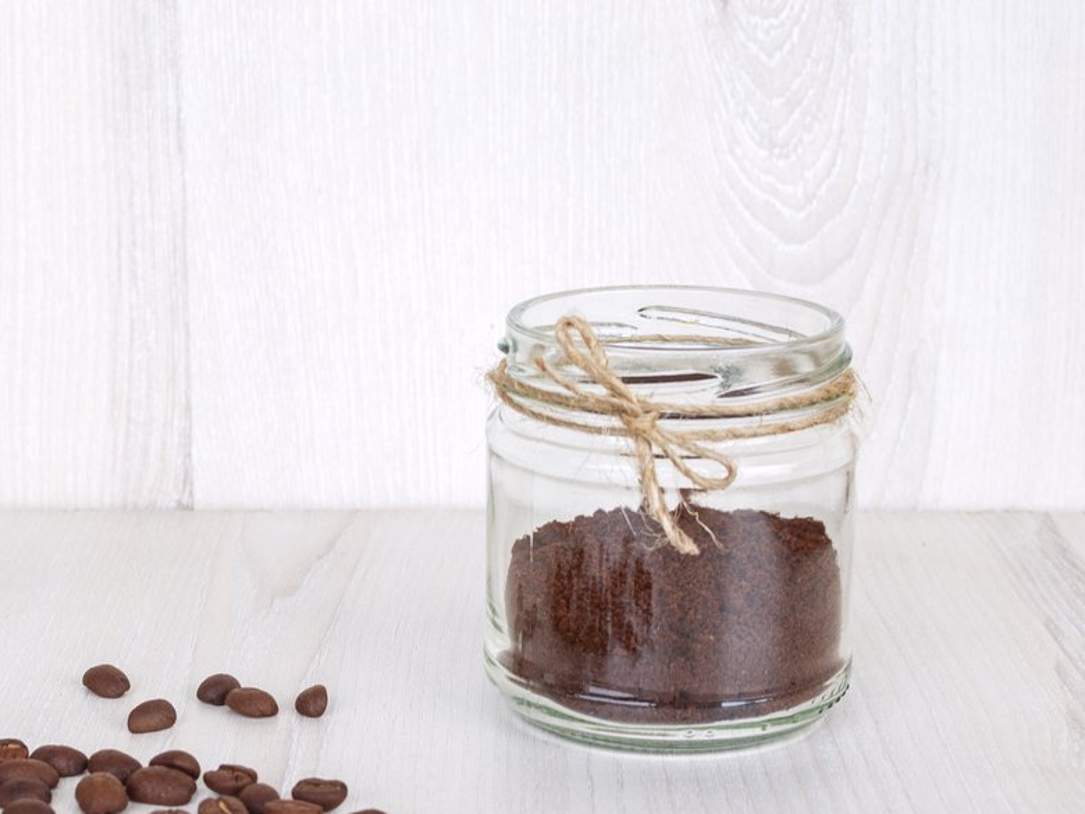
1. What is the direct line distance between the glass jar at (671, 516) and the spot at (388, 693), in m? Use a full sentence.
The glass jar at (671, 516) and the spot at (388, 693) sit about 0.080 m from each other.
2. Depth reading at the glass jar at (671, 516), in m? Use a full sentence.
Judging by eye, the glass jar at (671, 516) is 0.485 m from the camera.
3. I want to know how far the spot at (149, 16) is from the camera. [m] Use a full sentence.
Relative to the camera, the spot at (149, 16) sits at a depth of 0.646 m.
